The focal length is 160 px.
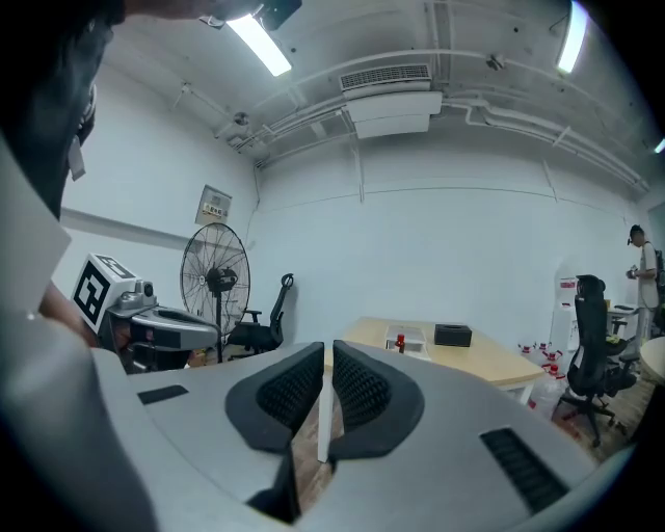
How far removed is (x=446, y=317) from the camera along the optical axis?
123.7 cm

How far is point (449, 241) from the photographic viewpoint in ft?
4.284

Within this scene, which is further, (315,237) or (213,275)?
(315,237)

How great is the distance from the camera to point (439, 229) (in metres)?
1.357

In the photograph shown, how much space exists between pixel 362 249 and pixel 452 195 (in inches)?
44.36

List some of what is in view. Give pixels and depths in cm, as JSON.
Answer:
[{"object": "bottle", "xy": [398, 341], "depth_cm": 61.1}]

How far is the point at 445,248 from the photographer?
4.318ft

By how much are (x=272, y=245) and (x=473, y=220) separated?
242.5cm

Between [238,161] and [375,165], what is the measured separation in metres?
2.027

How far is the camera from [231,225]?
199.7 centimetres

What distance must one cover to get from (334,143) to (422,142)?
3.937 ft

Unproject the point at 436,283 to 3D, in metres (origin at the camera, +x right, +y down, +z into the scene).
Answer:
(0.972, 0.190, 1.313)

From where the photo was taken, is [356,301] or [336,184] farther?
[336,184]

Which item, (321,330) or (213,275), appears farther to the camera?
(321,330)

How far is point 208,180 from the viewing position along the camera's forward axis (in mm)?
1600

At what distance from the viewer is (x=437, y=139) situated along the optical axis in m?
1.407

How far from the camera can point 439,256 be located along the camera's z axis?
133.3 cm

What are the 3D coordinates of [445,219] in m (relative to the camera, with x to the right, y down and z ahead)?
(1.112, -0.429, 1.340)
